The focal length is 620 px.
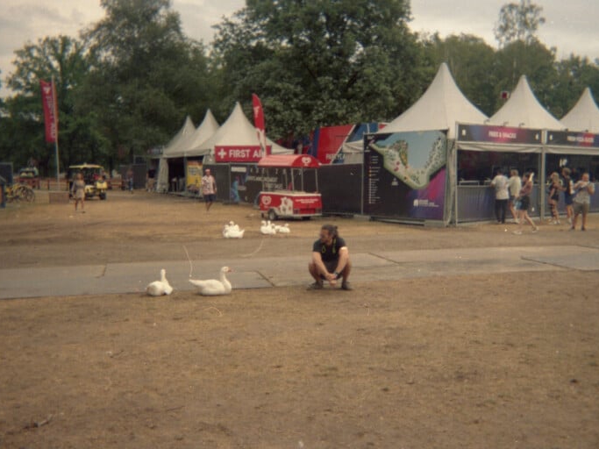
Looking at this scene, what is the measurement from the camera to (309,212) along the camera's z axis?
23015mm

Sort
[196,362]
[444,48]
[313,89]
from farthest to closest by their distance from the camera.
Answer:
[444,48] > [313,89] > [196,362]

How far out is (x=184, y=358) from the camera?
6252 millimetres

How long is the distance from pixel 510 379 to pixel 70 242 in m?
13.6

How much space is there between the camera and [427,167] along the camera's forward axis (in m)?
20.5

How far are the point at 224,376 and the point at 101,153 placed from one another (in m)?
78.2

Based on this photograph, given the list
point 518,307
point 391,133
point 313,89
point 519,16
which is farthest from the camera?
point 519,16

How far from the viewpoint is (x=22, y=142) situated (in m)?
76.7

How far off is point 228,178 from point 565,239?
2166 cm

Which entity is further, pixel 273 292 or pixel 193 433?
pixel 273 292

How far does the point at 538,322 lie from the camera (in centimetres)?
763

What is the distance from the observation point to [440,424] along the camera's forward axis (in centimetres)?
454

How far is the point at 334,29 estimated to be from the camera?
1480 inches

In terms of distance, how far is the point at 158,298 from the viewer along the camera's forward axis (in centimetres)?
926

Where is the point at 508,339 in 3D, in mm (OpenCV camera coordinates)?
(2310, 1277, 6854)

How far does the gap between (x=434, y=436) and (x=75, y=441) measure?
2483mm

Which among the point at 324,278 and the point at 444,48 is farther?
the point at 444,48

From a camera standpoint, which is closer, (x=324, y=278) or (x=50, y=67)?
(x=324, y=278)

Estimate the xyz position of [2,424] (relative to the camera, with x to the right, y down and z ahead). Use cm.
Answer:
(-220, 148, 459)

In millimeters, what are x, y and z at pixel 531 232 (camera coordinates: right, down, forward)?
(6864, 247, 18360)

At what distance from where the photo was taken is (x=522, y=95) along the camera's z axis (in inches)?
1119

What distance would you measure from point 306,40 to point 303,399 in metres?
34.5

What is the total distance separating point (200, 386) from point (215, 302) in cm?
361
